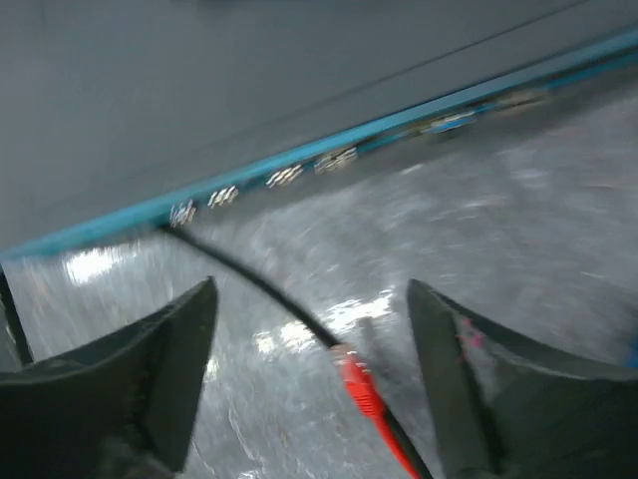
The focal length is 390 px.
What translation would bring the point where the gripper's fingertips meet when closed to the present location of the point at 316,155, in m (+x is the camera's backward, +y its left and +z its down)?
(-0.036, -0.002, -0.061)

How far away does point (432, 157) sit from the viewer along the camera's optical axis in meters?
0.211

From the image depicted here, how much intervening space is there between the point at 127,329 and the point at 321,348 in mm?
156

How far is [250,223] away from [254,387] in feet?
0.359

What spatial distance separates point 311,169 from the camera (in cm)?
23.5

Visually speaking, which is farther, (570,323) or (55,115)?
(55,115)

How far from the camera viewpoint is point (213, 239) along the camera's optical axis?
261mm

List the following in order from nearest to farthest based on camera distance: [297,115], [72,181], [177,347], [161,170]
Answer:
[177,347], [297,115], [161,170], [72,181]

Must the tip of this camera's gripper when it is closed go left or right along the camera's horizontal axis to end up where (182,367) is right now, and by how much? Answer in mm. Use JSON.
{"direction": "left", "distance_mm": 37}

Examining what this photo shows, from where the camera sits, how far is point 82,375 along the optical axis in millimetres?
68

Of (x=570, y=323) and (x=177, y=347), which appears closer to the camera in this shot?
(x=177, y=347)

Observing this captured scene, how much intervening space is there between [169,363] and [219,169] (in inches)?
4.78

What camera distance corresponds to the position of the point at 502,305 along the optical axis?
0.204 meters

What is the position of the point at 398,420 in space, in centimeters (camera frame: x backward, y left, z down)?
(-22.7, -4.8, 10.5)

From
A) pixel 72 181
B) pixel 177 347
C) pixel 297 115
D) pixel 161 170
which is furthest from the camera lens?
pixel 72 181

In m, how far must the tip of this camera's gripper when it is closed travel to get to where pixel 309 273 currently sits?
0.091

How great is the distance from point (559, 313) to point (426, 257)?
0.071 meters

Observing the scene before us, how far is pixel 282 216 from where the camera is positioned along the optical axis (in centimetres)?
24.3

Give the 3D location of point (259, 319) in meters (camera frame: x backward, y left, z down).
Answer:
(-0.254, 0.037, 0.052)

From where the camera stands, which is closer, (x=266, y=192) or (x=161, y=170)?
(x=161, y=170)

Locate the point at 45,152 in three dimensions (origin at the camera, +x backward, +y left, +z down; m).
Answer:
(-0.241, 0.170, -0.055)

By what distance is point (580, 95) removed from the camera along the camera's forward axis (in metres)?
0.186

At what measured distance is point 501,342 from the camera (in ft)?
0.289

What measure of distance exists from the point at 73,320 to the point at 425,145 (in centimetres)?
29.8

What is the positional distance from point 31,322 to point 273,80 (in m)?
0.302

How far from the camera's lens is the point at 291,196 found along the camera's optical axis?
0.787ft

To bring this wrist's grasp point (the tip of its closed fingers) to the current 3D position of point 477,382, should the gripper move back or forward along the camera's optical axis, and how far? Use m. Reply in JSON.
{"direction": "back", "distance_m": 0.062}
